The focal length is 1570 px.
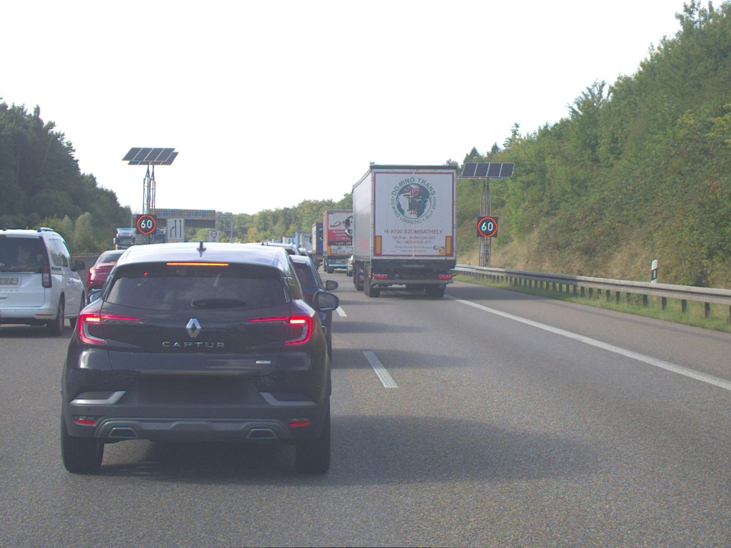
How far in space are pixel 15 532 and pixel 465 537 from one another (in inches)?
94.8

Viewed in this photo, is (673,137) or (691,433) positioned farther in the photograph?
(673,137)

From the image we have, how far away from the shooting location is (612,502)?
9628 millimetres

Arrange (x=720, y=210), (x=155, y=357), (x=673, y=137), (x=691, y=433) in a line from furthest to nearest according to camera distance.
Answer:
(x=673, y=137) → (x=720, y=210) → (x=691, y=433) → (x=155, y=357)

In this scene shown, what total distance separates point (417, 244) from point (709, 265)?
8.60 m

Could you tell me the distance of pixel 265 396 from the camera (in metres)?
9.81

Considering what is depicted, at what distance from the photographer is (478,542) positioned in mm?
8131

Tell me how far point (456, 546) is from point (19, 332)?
65.3ft

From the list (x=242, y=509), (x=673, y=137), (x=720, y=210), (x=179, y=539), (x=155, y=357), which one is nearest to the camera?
(x=179, y=539)

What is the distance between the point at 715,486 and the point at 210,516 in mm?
3457

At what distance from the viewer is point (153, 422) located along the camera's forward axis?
9696 mm

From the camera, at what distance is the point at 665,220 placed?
5927 cm

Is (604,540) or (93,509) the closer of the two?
(604,540)

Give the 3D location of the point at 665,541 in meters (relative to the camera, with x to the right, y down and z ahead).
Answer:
(1.59, 1.41, 8.35)

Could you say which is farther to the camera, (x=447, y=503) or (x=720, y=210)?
(x=720, y=210)

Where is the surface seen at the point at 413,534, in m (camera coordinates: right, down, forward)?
(0.26, 1.40, 8.47)

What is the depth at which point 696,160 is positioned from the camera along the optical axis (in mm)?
62607

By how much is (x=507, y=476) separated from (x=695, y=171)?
53.3 m

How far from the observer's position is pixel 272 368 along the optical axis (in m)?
9.86

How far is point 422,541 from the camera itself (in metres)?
8.21

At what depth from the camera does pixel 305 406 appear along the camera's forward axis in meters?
9.85

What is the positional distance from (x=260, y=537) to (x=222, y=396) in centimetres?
157

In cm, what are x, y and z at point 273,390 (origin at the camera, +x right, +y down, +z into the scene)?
(-57, 72, 977)
